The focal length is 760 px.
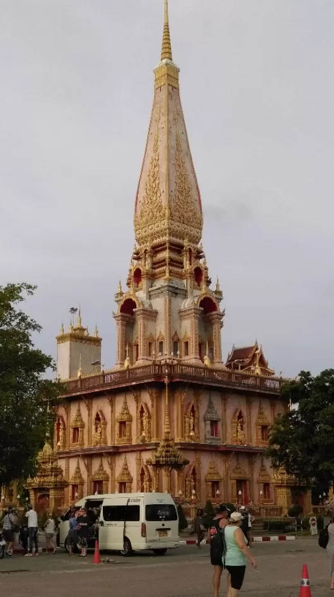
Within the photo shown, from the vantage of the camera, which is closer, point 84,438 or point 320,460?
point 320,460

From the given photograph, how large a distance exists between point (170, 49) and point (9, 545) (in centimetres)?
4518

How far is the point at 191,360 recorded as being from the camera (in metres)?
51.1

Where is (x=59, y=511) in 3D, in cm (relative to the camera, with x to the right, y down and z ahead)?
(-711, 1406, 4938)

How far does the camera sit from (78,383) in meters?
53.6

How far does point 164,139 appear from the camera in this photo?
188 feet

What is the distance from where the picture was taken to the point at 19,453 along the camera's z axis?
2624 centimetres

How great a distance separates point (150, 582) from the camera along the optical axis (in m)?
16.5

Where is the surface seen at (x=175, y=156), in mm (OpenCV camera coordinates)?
(594, -10477, 57092)

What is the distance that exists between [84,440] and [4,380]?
2776 cm

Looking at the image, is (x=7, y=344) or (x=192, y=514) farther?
(x=192, y=514)

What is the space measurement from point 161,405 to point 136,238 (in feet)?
52.1

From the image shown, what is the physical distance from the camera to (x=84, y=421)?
52.9 m

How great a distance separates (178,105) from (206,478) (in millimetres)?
28852

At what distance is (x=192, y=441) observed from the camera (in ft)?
153

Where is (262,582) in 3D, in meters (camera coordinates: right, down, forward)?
(2.18, 6.43, 16.98)

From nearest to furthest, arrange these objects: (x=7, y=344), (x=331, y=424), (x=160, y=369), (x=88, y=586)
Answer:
(x=88, y=586) < (x=7, y=344) < (x=331, y=424) < (x=160, y=369)

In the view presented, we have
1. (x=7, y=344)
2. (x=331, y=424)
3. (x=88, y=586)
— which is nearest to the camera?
(x=88, y=586)

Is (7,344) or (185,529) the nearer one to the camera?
(7,344)

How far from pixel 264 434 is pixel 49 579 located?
119 feet

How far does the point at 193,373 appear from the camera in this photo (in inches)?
1931

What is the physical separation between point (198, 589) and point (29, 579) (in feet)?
13.8

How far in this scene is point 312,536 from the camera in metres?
39.7
